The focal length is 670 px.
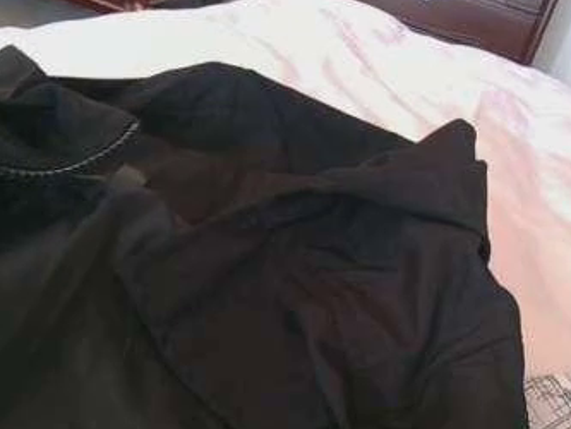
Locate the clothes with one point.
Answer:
(194,266)

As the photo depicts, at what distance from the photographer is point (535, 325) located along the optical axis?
37.2cm

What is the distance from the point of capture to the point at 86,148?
1.010 ft

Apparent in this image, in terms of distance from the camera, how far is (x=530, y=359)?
1.119 feet

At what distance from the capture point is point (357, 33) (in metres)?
1.155

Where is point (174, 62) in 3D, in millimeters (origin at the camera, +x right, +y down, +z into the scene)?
(-99, -134, 623)

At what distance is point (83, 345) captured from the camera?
0.263m

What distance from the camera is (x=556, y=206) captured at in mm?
571

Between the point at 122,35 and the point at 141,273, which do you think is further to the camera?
the point at 122,35

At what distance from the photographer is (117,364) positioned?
0.857 ft

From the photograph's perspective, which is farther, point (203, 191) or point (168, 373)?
point (203, 191)

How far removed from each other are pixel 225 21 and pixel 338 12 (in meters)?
0.389

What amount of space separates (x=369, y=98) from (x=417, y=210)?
0.470m

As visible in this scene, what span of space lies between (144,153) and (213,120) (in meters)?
0.049

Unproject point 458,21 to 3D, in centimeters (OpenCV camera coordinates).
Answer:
(69.0, -76.2, 274.1)

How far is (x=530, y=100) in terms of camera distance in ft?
3.584

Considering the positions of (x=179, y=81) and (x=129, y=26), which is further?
(x=129, y=26)

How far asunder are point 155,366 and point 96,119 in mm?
119
